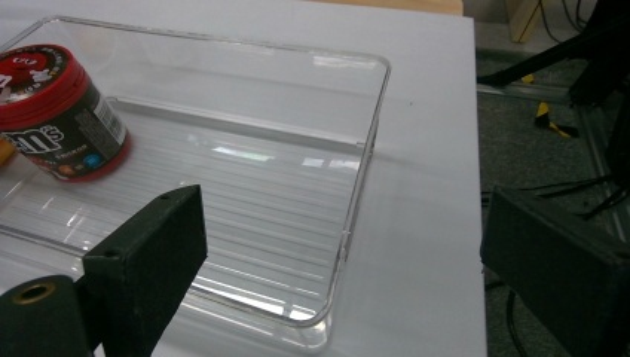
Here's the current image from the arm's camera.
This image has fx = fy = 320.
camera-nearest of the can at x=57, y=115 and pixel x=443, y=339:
pixel x=443, y=339
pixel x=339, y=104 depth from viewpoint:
28.0 cm
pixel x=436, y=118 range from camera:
26.6 cm
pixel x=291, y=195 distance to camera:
22.8 cm
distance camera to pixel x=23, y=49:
21.0 cm
